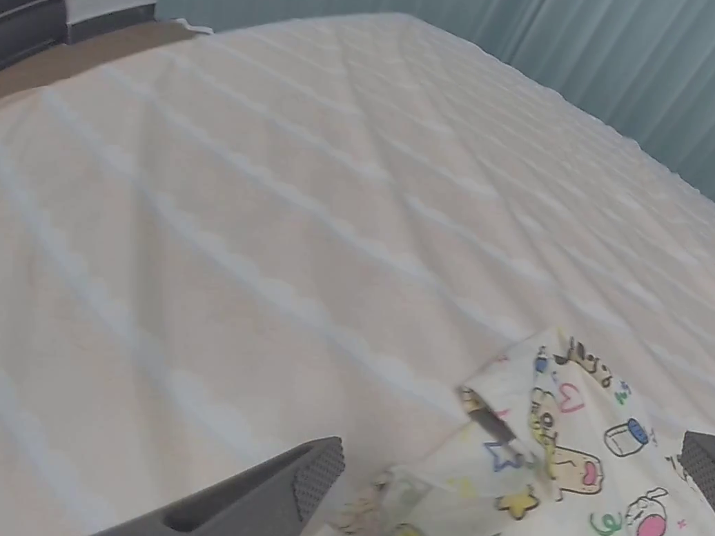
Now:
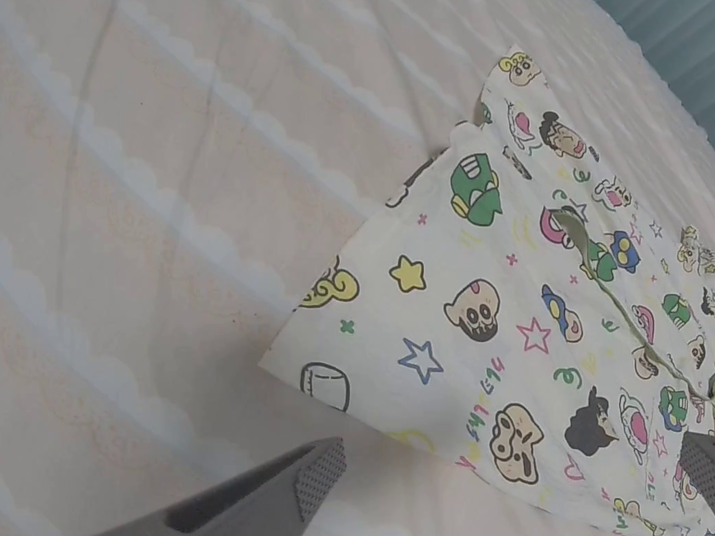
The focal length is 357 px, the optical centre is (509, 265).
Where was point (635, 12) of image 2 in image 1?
[624, 101]
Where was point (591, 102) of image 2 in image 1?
[583, 275]
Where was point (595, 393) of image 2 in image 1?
out of view
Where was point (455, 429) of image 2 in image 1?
out of view
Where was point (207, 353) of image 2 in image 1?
out of view
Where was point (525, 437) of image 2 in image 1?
out of view
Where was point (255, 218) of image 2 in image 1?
out of view
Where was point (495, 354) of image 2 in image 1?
out of view
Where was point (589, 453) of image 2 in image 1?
out of view
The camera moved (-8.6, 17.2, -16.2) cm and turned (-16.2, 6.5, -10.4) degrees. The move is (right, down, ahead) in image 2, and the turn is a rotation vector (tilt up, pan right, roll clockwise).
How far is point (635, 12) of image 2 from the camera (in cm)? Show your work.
Same point in image 1: (624, 101)
Lens distortion: too large to triangulate
Estimated depth ≈ 118.1 cm
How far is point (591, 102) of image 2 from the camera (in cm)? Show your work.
Same point in image 1: (583, 275)
Lens distortion: too large to triangulate
Estimated depth ≈ 52.1 cm
